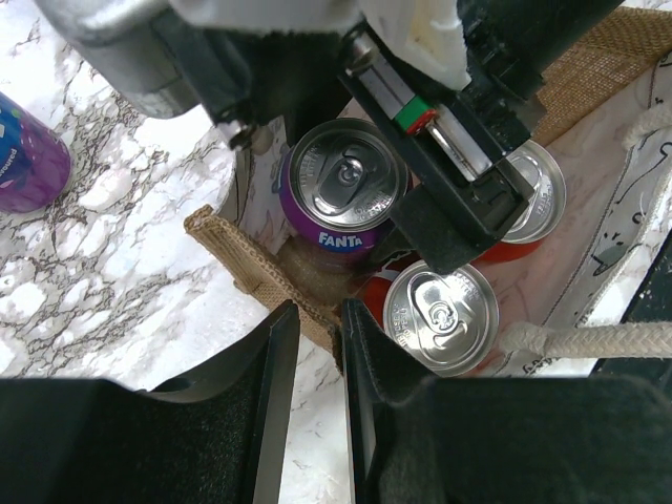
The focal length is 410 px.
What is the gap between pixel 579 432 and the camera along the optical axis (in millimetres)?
31

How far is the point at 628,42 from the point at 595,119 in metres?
0.055

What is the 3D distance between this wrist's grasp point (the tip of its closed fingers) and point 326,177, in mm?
68

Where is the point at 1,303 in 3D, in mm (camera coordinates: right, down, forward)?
(-226, 31, 272)

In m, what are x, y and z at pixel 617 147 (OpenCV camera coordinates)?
(0.140, -0.055, 0.204)

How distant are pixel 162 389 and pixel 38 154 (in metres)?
0.245

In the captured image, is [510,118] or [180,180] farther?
[180,180]

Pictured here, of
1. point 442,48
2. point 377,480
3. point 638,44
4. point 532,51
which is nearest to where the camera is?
point 377,480

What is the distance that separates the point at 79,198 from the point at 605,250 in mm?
318

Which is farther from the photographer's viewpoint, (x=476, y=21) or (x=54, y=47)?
(x=54, y=47)

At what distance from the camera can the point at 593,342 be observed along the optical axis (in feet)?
0.430

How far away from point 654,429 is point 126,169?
1.066 feet

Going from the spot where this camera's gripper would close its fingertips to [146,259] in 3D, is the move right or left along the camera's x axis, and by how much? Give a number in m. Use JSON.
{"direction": "left", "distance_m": 0.128}

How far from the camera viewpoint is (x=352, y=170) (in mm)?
188

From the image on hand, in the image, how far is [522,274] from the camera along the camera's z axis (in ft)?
0.693

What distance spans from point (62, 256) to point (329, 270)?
184 millimetres

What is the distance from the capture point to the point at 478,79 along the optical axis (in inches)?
4.13

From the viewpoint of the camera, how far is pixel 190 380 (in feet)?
0.251

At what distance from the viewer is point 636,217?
0.164 meters

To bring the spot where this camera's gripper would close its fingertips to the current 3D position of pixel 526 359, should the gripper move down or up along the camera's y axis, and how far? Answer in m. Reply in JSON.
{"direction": "down", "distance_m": 0.020}

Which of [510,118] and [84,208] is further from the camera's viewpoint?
[84,208]

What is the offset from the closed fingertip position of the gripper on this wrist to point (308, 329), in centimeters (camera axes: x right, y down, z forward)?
(-0.5, 0.9, 0.7)

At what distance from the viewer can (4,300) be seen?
273 mm

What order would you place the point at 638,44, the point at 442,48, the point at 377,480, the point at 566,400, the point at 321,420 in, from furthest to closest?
1. the point at 321,420
2. the point at 638,44
3. the point at 442,48
4. the point at 377,480
5. the point at 566,400

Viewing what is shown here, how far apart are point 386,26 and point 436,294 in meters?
0.124

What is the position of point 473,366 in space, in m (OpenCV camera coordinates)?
(0.059, 0.048, 0.181)

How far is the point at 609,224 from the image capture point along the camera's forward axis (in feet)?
0.579
